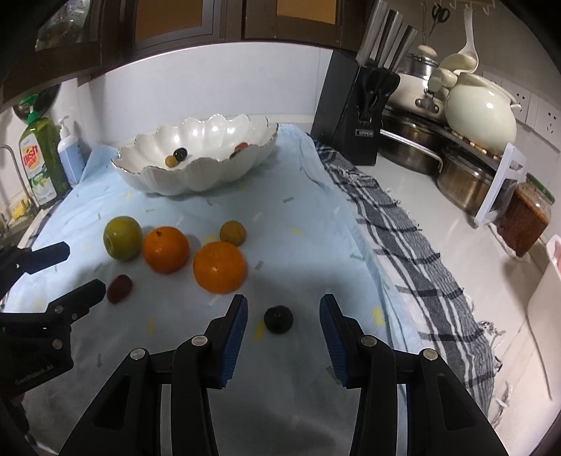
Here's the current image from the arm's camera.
Along the camera's viewing axis, the black fruit is 14.8 cm out.
Side to side, the width of the black fruit is about 2.1 cm.
